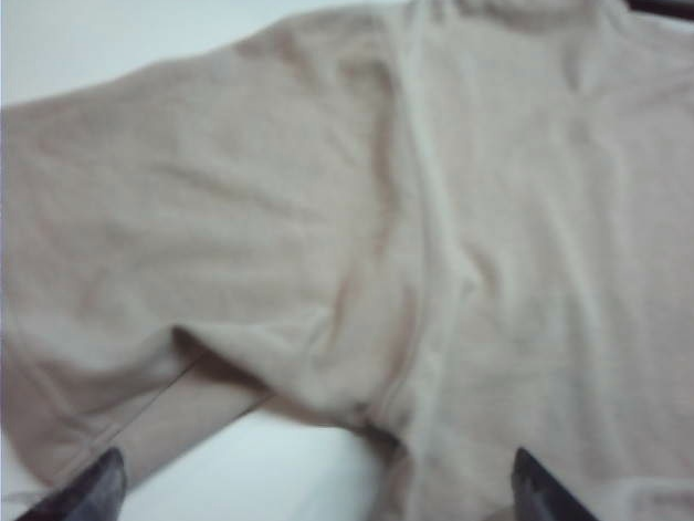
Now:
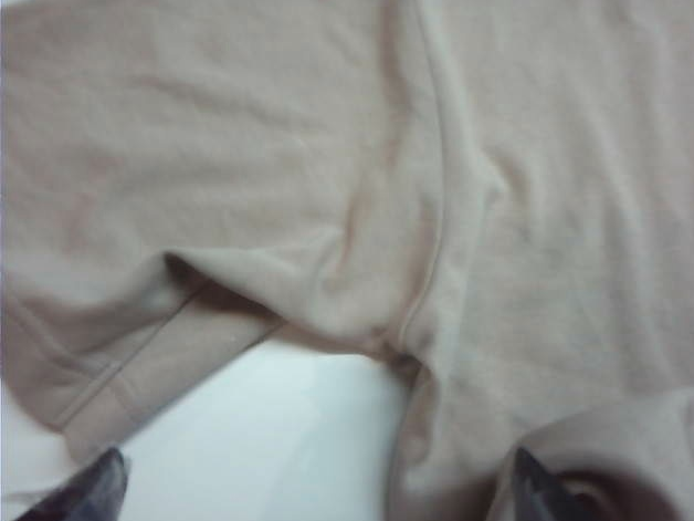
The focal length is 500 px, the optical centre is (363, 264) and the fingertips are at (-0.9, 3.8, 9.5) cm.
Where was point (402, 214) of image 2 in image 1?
[387, 299]
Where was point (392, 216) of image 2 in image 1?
[378, 301]
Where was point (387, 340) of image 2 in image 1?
[368, 416]
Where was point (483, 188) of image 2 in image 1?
[459, 280]
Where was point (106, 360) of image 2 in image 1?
[107, 421]
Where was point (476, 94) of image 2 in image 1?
[456, 198]
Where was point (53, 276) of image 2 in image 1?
[67, 340]
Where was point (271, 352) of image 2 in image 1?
[258, 422]
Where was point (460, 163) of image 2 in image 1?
[439, 256]
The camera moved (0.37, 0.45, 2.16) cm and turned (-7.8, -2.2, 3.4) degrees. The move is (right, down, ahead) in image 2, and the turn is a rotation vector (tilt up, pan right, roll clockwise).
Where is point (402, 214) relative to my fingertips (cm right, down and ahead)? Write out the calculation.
In image 1: (387, 299)
Lens distortion: small
Corrected for the turn = (387, 299) rotated by (7.8, 2.2, -3.4) degrees = (406, 229)
Parallax in y = 229 − 214 = 15 px
Pixels from centre = 229 − 264 = -35 px
Depth = (focal length × move down − pixels from centre × move ahead) ÷ parallax = (500 × 0.45 − (-35) × 2.16) ÷ 15 = (225 − (-75.6)) ÷ 15 = 300.6 ÷ 15 = 20.0 cm
Right of the camera = (x − centre x) × depth ÷ focal length = (402 − 363) × 20.0 ÷ 500 = 1.6 cm
Down from the camera = (y − centre y) × depth ÷ focal length = (214 − 264) × 20.0 ÷ 500 = -2.0 cm
From the fingertips = (right, down, depth) − fingertips = (1.6, -2.0, 20.0) − (-0.9, 3.8, 9.5) = (2.5, -5.8, 10.5) cm
Between the fingers? no
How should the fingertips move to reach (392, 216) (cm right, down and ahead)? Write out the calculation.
In image 1: (378, 301)
Lens distortion: small
Corrected for the turn = (378, 301) rotated by (7.8, 2.2, -3.4) degrees = (397, 231)
Parallax in y = 231 − 216 = 15 px
Pixels from centre = 231 − 264 = -33 px
Depth = (focal length × move down − pixels from centre × move ahead) ÷ parallax = (500 × 0.45 − (-33) × 2.16) ÷ 15 = (225 − (-71.28)) ÷ 15 = 296.28 ÷ 15 = 19.8 cm
Right of the camera = (x − centre x) × depth ÷ focal length = (392 − 363) × 19.8 ÷ 500 = 1.1 cm
Down from the camera = (y − centre y) × depth ÷ focal length = (216 − 264) × 19.8 ÷ 500 = -1.9 cm
From the fingertips = (right, down, depth) − fingertips = (1.1, -1.9, 19.8) − (-0.9, 3.8, 9.5) = (2.0, -5.7, 10.3) cm
Between the fingers? no
